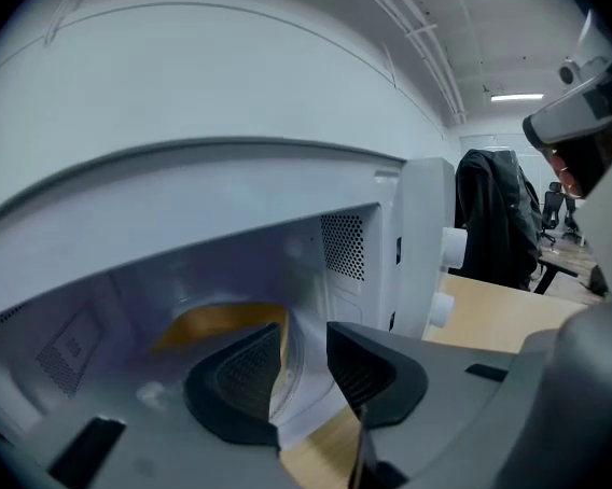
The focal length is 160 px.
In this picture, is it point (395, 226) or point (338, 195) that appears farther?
point (395, 226)

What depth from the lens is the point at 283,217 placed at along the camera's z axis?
0.224 feet

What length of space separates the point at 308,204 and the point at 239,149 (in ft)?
0.123

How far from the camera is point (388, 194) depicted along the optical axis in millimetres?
109

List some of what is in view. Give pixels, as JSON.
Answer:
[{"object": "yellowish container", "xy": [226, 323]}]

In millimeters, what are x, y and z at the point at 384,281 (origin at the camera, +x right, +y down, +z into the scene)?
(66, 31, 128)

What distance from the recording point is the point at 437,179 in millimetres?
97

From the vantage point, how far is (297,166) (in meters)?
0.067

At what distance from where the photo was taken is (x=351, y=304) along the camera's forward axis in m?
0.158

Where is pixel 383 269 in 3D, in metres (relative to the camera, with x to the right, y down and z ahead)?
(0.062, 0.020, 0.123)

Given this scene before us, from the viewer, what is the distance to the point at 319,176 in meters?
0.074

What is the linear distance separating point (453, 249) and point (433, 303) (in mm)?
55

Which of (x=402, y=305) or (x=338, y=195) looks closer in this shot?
(x=338, y=195)

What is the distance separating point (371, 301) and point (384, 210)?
0.265 feet

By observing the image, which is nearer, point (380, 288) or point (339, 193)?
point (339, 193)

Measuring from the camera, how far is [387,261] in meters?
0.124

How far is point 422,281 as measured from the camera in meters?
0.126

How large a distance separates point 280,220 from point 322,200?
0.024 meters
